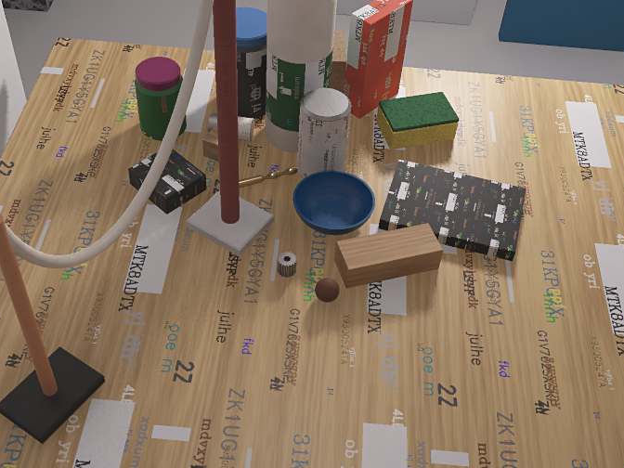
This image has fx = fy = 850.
The ball at (327, 290) lies at roughly 101 centimeters from the camera.
The depth of the sponge at (417, 120) is 120 centimeters.
The real-world distance between the ball at (327, 290) and the book at (455, 208) is approximately 23 centimeters.
The camera sees the book at (455, 208) at a depth of 112 centimeters.
Of point (133, 46) and point (349, 216), the one with the larger depth is point (133, 46).
